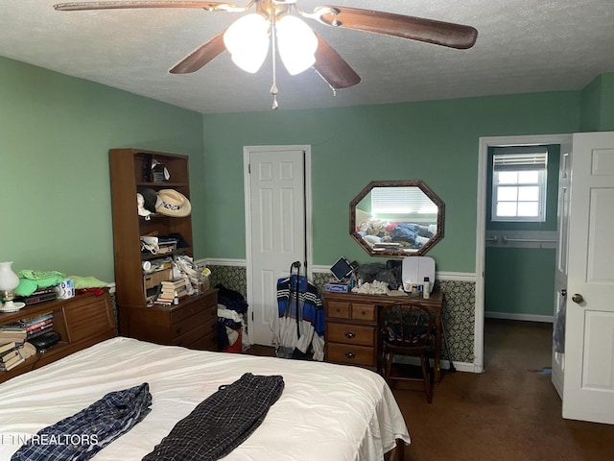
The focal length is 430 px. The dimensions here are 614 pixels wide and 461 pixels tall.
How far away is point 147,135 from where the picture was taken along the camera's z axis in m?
3.66

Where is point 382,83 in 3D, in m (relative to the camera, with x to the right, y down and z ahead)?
(0.56, -1.09, 3.20)

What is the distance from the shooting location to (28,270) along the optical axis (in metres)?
2.60

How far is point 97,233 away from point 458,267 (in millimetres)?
3004

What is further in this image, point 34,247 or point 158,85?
point 158,85

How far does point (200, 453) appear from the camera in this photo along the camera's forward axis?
148cm

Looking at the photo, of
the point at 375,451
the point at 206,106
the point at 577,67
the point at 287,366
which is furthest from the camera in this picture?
the point at 206,106

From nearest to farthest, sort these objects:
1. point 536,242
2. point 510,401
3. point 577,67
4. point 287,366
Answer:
1. point 287,366
2. point 577,67
3. point 510,401
4. point 536,242

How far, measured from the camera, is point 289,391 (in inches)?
80.0

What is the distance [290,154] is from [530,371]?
3.00 metres

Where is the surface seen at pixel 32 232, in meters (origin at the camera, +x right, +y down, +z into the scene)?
(-1.71, 0.01, 2.70)

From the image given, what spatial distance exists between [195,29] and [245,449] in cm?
190

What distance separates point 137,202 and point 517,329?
4.35 metres

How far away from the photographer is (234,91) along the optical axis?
3.44 m

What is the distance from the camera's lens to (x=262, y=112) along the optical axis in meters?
4.35

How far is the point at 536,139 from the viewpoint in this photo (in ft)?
11.9

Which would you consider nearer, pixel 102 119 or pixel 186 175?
pixel 102 119

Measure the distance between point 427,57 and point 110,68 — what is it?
1988mm

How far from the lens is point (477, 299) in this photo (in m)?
3.85

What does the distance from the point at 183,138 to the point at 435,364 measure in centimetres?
308

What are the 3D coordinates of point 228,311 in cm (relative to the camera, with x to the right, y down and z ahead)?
(-75, 78, 414)

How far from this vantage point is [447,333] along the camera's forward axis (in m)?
3.95

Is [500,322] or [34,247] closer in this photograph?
[34,247]
